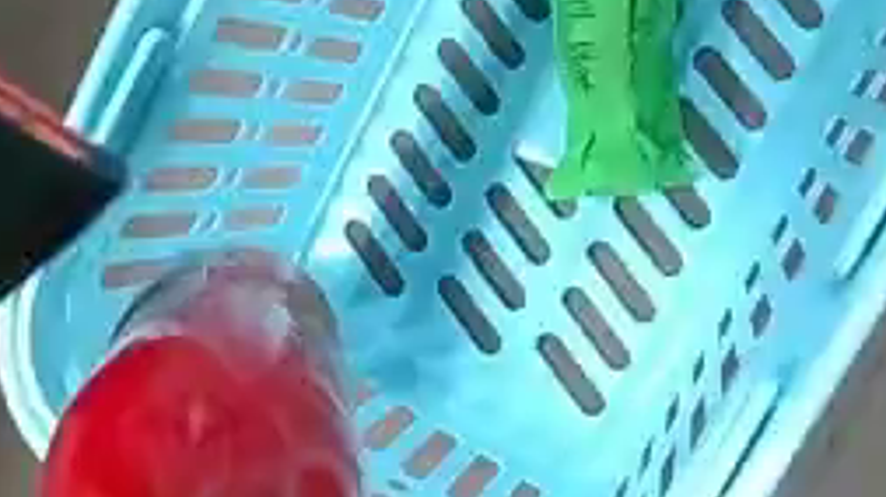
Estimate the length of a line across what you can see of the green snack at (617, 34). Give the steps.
Actual span ≈ 4.4 cm
Opposite edges: (558, 36), (673, 33)
Span in pixels = √((673 − 558)² + (36 − 33)²) = 115 px
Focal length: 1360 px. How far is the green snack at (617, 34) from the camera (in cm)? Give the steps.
Depth = focal length × actual span ÷ span in pixels = 1360 × 4.4 ÷ 115 = 52.0 cm
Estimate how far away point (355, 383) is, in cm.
56.4
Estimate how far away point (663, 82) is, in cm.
51.6
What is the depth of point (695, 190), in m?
0.53
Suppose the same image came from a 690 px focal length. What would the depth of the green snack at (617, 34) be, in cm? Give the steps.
Depth = focal length × actual span ÷ span in pixels = 690 × 4.4 ÷ 115 = 26.4 cm
